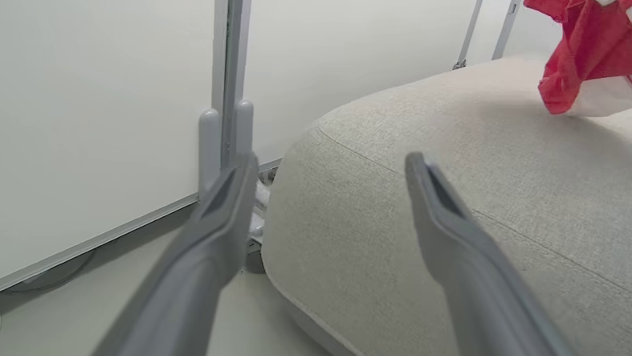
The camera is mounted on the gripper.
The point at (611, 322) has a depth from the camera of 281 millimeters.
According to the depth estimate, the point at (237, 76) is 693 millimeters from the camera.
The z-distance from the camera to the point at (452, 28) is 1298 millimeters.
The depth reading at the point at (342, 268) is 433 millimeters.
